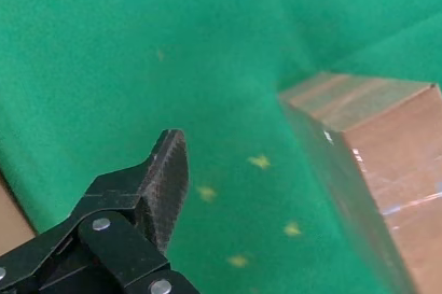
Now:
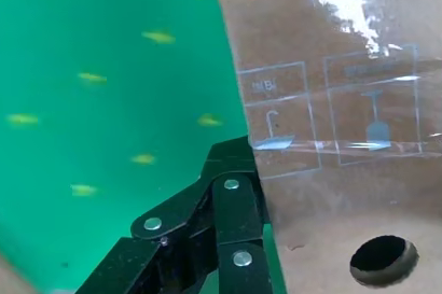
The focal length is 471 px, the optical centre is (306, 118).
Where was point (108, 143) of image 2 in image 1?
[206, 248]
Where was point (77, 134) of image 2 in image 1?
[183, 240]
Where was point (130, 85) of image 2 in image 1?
[228, 198]
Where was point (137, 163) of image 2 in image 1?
[227, 265]
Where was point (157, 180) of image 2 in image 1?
[242, 281]
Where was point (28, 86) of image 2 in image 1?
hidden
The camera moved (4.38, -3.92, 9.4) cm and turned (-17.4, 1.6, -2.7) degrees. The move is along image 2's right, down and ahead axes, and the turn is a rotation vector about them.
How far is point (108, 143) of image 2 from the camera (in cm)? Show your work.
Same point in image 1: (206, 248)
Lens distortion: small
With the camera's turn undone = (206, 248) rotated by (17.4, -1.6, 2.7) degrees = (193, 97)
Shift in x = 193 - 108 = 85 px
Pixels from centre = 193 - 306 = -113 px
Depth = (focal length · move right - pixels from centre · move ahead) / shift = (471 · 4.38 - (-113) · 9.4) / 85 = (2062.98 - (-1062.2)) / 85 = 3125.18 / 85 = 36.8 cm
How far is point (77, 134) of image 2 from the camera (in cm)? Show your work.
Same point in image 1: (183, 240)
Lens distortion: small
With the camera's turn undone = (183, 240) rotated by (17.4, -1.6, 2.7) degrees = (170, 89)
Shift in x = 170 - 77 = 93 px
Pixels from centre = 170 - 306 = -136 px
Depth = (focal length · move right - pixels from centre · move ahead) / shift = (471 · 4.38 - (-136) · 9.4) / 93 = (2062.98 - (-1278.4)) / 93 = 3341.38 / 93 = 35.9 cm
